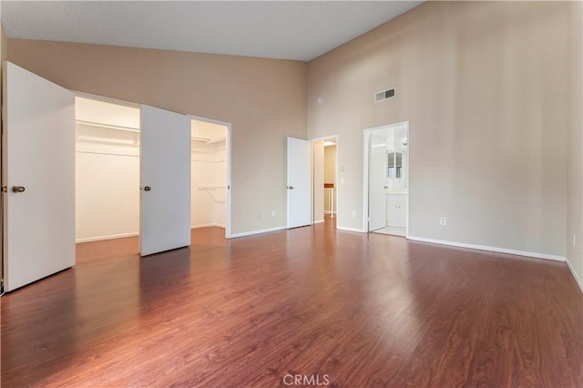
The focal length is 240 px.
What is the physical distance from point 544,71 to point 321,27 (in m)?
3.22

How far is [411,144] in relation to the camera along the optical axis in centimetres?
412

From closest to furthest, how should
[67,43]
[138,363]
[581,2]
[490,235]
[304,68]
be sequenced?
[138,363]
[581,2]
[67,43]
[490,235]
[304,68]

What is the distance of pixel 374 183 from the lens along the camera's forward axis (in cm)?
502

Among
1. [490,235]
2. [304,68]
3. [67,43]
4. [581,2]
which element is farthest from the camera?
[304,68]

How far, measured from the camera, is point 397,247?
3637 millimetres

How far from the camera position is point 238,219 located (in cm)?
448

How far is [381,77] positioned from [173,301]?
4730 mm

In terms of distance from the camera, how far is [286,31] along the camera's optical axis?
408 cm

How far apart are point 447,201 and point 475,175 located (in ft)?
1.70

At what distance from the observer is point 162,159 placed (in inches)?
133

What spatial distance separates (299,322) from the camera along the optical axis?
5.28ft

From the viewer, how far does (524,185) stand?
3.13m

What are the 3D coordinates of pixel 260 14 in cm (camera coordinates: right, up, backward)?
(-43, 252, -339)

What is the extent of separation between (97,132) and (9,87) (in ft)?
7.65

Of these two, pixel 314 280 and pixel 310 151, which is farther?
pixel 310 151

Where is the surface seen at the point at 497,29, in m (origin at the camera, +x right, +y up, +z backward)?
(2.82, 2.25, -3.31)

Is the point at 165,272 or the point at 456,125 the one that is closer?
the point at 165,272

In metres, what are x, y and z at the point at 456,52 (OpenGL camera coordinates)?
(2.49, 2.14, -3.65)

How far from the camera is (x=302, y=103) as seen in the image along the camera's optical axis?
224 inches

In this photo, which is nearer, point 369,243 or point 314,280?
point 314,280

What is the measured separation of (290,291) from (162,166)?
251 centimetres

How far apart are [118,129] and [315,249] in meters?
4.07
